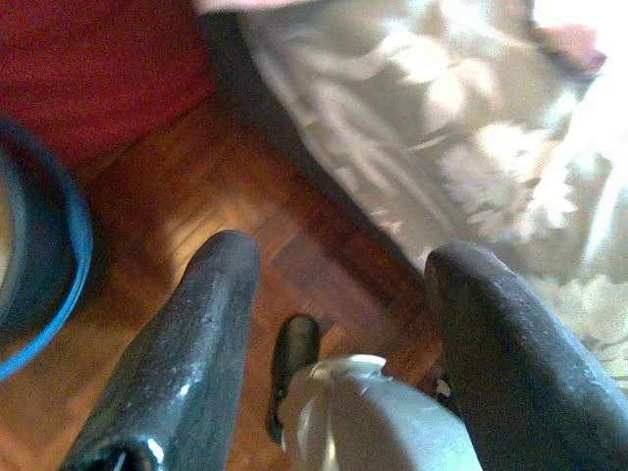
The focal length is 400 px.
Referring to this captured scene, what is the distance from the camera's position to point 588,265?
0.31 m

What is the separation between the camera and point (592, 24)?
24.5 centimetres

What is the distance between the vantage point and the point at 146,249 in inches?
25.41

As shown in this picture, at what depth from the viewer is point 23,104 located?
44.9 centimetres

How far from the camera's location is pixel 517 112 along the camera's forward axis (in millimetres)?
277

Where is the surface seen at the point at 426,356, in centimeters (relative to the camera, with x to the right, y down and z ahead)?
(18.7, 20.4, 66.9)

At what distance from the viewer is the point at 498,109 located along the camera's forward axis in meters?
0.28

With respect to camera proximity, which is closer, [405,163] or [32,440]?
[405,163]

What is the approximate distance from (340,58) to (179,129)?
44.0cm

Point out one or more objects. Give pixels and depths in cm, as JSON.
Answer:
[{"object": "wood floor", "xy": [227, 196], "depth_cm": 66.5}]

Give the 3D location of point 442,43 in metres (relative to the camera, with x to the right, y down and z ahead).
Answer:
(0.089, -0.134, 0.276)

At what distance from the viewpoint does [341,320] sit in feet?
2.19

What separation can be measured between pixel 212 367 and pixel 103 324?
2.166ft

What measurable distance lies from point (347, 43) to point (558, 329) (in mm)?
276

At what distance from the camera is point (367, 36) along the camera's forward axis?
28.5 cm

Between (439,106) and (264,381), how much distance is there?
51.5 centimetres

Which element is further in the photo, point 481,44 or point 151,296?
point 151,296

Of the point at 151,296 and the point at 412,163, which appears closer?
the point at 412,163
